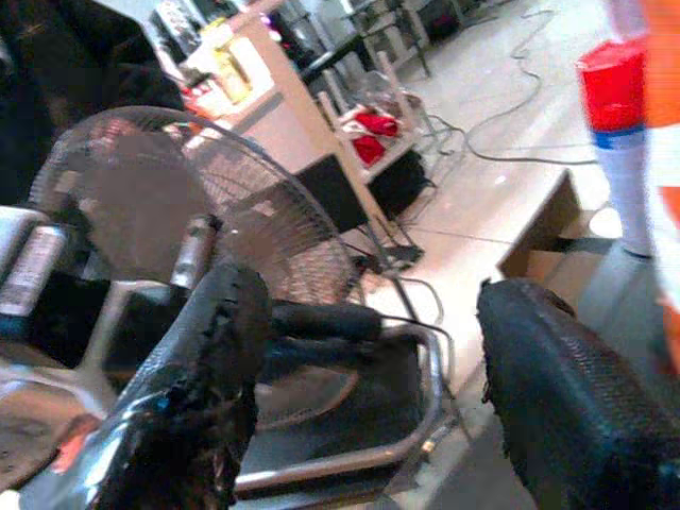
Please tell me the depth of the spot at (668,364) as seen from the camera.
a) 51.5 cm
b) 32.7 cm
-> b)
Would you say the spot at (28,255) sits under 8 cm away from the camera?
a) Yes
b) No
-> b)
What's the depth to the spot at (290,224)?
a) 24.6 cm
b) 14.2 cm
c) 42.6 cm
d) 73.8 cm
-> c)
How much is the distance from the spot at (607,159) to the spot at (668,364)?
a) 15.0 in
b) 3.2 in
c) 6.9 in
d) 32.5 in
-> c)
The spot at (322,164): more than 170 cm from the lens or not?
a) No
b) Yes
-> a)
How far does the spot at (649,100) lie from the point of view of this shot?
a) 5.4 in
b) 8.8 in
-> b)
